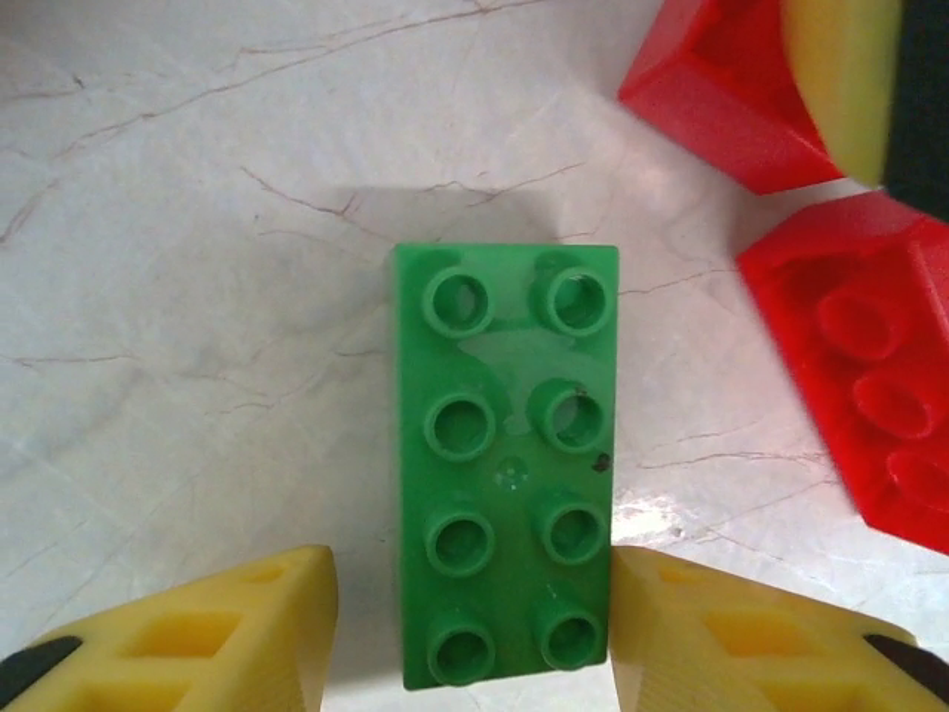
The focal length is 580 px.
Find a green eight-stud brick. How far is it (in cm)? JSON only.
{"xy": [504, 467], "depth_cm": 8.1}
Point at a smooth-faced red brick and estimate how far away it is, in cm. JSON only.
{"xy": [712, 89], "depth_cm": 8.1}
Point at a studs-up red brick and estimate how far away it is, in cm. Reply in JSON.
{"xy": [868, 393], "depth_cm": 9.5}
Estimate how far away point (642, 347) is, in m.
0.10
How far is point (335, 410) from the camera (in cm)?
9.5
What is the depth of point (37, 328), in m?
0.09
